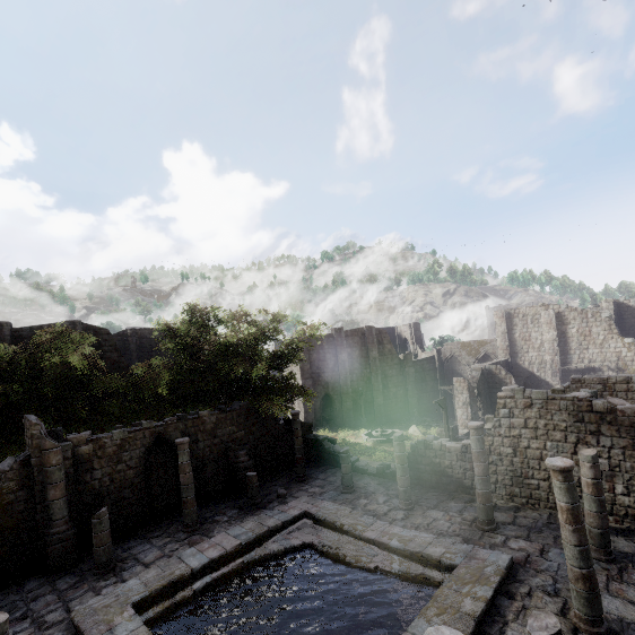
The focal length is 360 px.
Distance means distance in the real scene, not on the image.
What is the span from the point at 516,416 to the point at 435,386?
34.8m

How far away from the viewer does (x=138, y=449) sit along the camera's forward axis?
55.3ft

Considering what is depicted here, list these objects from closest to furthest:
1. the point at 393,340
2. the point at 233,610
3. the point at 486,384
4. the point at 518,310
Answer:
the point at 233,610 < the point at 486,384 < the point at 518,310 < the point at 393,340

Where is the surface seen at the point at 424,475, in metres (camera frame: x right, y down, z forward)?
(5.39, 8.05, 18.16)

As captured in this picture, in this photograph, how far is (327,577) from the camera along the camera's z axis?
1212 cm

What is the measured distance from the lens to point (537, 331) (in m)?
42.8

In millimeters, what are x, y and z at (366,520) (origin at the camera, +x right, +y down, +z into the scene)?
(2007, 8396, 14647)

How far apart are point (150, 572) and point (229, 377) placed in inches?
484

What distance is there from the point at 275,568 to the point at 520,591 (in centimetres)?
786

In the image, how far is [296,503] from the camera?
666 inches

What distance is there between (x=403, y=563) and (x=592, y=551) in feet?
19.5

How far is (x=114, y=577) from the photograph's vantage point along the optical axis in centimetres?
1264

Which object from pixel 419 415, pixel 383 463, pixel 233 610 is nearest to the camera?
pixel 233 610

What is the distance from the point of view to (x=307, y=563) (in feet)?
42.7

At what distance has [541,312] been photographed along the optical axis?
42464mm

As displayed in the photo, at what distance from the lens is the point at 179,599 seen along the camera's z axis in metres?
11.5

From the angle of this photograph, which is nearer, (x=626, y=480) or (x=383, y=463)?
(x=626, y=480)

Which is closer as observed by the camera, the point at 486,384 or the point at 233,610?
the point at 233,610

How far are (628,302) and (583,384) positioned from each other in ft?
98.7

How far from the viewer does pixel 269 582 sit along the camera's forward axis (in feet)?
39.4

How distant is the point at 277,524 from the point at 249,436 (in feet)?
23.3

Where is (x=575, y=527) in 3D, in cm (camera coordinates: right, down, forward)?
(637, 522, 890)

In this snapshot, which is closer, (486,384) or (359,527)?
(359,527)
